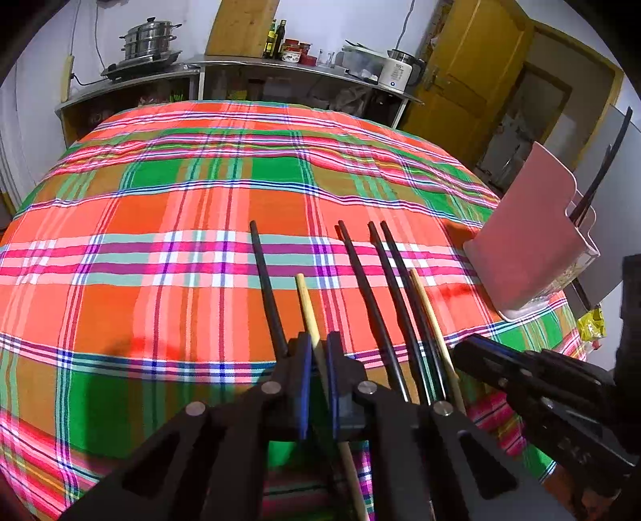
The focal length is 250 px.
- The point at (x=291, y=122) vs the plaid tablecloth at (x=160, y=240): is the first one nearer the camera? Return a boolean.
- False
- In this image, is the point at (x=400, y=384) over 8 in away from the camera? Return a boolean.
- False
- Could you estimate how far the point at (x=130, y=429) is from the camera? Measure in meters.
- Looks like 0.073 m.
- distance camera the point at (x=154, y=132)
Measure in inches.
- 8.6 in.
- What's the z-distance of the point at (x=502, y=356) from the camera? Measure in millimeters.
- The camera is 101 mm from the point at (x=502, y=356).
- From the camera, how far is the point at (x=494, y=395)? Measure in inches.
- Estimated at 5.1 in.
